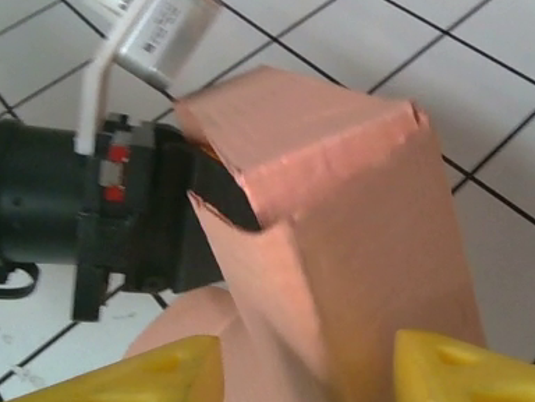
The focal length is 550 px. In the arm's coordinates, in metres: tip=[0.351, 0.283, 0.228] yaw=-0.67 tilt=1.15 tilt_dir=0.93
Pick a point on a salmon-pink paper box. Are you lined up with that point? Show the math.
Salmon-pink paper box: at (337, 236)
Where the gripper would land, going straight down: (311, 383)
Offset right in the picture: about 0.007 m
Offset up in the picture: about 0.021 m
Picture right, in the arm's axes = (cos(yaw), sin(yaw)) = (cos(-0.67), sin(-0.67)) = (0.784, -0.621)
Picture up, in the arm's axes = (-sin(yaw), cos(yaw)) = (0.621, 0.784)
Move = offset right * picture right + offset up * picture up = 0.007 * (0.784, -0.621) + 0.021 * (0.621, 0.784) = (0.019, 0.012) m
Target = tip + move = (0.351, 0.283) + (0.019, 0.012) = (0.370, 0.295) m
Distance to move = sqrt(0.019^2 + 0.012^2) = 0.022 m
Lined up (within 0.02 m)? 0.022 >= 0.02, so no
